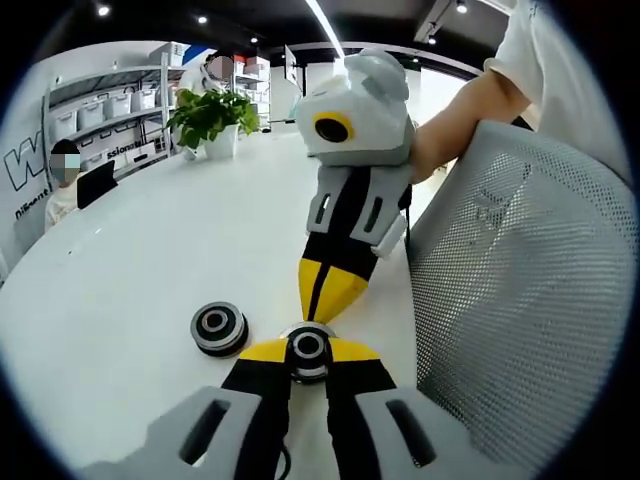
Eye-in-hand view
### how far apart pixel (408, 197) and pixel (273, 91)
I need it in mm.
6037 millimetres

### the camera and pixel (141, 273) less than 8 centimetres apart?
no

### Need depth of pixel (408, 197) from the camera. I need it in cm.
13.7 centimetres

